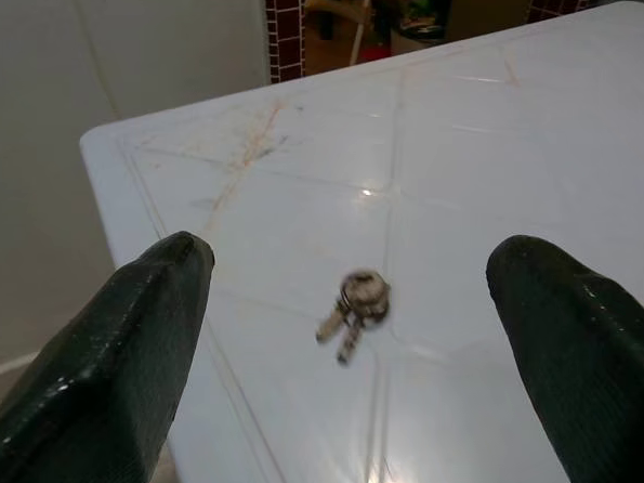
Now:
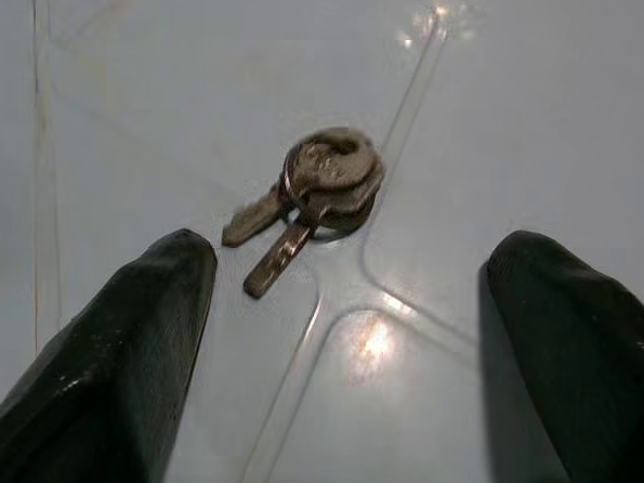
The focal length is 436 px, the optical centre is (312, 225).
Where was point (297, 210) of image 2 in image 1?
[352, 316]
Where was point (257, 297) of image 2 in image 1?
[345, 362]
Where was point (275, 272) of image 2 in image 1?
[351, 348]
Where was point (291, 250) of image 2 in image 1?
[355, 335]
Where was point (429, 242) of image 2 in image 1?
[424, 317]
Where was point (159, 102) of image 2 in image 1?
[254, 277]
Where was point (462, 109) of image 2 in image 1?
[419, 248]
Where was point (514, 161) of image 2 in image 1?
[455, 269]
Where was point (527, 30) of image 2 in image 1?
[440, 201]
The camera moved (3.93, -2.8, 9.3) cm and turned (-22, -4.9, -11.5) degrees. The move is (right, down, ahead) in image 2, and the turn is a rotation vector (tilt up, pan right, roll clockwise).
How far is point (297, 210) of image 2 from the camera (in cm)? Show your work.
Match in image 1: (352, 316)
Lens distortion: small
Corrected for the turn = (352, 316) rotated by (22, 4.9, 11.5) degrees = (388, 158)
Disparity in x = 388 − 297 = 91 px
Pixels from centre = 388 − 312 = 76 px
Depth = (focal length × move right − pixels from centre × move ahead) ÷ disparity = (436 × 3.93 − 76 × 9.3) ÷ 91 = (1713.48 − 706.8) ÷ 91 = 1006.68 ÷ 91 = 11.1 cm
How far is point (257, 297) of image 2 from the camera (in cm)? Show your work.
Match in image 1: (345, 362)
Lens distortion: small
Corrected for the turn = (345, 362) rotated by (22, 4.9, 11.5) degrees = (370, 199)
Disparity in x = 370 − 257 = 113 px
Pixels from centre = 370 − 312 = 58 px
Depth = (focal length × move right − pixels from centre × move ahead) ÷ disparity = (436 × 3.93 − 58 × 9.3) ÷ 113 = (1713.48 − 539.4) ÷ 113 = 1174.08 ÷ 113 = 10.4 cm
